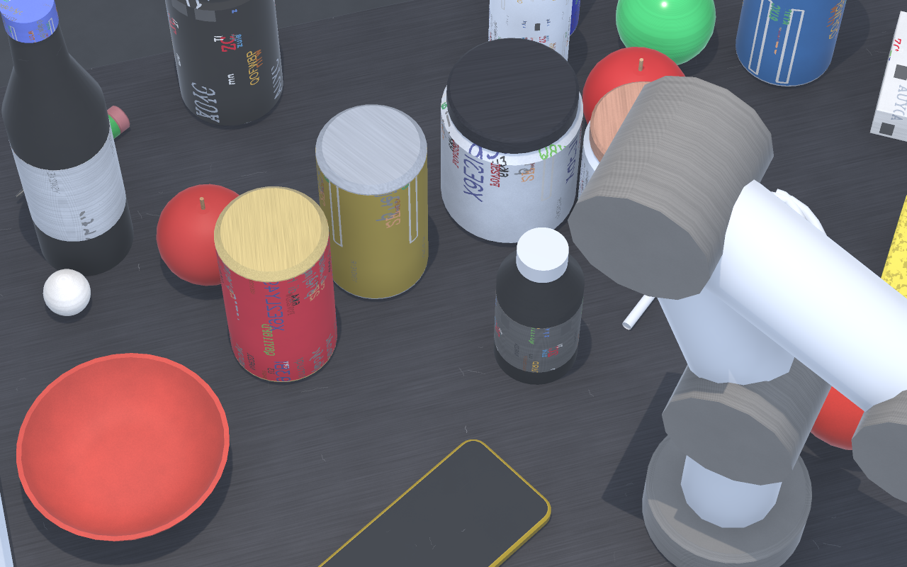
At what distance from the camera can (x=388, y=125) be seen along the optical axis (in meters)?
1.231

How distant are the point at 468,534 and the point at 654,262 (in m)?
0.290

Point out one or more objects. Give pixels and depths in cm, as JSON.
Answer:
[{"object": "can", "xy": [277, 283], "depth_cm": 117.8}, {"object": "bottle", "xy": [63, 145], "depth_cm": 120.3}]

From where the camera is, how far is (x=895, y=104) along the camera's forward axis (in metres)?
1.362

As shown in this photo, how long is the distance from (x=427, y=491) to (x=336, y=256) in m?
0.160

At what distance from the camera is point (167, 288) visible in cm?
131.3

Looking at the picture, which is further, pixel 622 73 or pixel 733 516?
pixel 622 73

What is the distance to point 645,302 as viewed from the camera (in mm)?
1302

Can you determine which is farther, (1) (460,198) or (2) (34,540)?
(1) (460,198)

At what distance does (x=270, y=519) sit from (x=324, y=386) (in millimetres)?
95

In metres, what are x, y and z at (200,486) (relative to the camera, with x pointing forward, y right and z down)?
(1.221, -0.148, 0.119)

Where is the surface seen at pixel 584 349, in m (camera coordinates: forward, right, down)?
(1.290, 0.082, 0.041)

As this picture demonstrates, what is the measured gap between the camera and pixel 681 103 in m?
0.983

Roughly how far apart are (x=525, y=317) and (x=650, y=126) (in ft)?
0.840

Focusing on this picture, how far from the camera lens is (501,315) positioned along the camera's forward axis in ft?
4.050

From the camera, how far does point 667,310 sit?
104.0 cm

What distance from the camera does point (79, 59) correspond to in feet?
6.267
